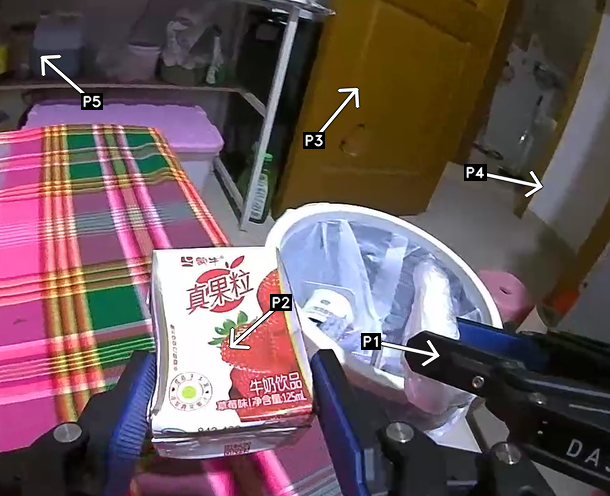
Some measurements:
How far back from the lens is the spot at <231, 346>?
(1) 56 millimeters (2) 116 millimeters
2
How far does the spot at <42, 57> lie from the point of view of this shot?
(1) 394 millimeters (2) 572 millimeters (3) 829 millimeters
3
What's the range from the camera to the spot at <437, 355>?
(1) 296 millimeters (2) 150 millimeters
2
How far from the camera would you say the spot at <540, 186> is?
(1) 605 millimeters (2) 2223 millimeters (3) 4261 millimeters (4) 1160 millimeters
2
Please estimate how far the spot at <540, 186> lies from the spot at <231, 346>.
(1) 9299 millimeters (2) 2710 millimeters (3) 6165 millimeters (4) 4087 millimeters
2
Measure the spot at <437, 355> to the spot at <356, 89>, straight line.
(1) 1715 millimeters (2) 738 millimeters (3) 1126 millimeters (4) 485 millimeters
3
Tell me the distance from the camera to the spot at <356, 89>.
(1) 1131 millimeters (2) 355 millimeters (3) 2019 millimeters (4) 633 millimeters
1
